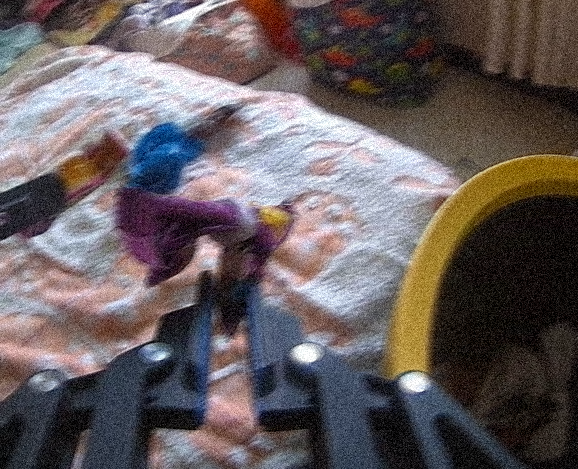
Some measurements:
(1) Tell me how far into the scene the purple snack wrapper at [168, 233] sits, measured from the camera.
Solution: Close to 3.8 inches.
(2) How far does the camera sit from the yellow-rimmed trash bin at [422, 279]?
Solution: Somewhere near 6.3 inches.
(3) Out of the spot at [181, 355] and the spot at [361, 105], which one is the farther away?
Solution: The spot at [361, 105] is the more distant one.
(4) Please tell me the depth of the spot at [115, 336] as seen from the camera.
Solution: 7.4 inches, roughly.
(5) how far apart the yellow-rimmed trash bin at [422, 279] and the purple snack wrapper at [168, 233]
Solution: roughly 4.7 inches
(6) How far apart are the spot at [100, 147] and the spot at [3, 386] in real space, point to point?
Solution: approx 6.8 inches
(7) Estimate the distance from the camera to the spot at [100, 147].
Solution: The spot at [100, 147] sits about 6.2 inches away.
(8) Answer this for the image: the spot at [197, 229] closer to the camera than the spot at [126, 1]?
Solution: yes
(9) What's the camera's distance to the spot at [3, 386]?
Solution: About 6.3 inches from the camera.
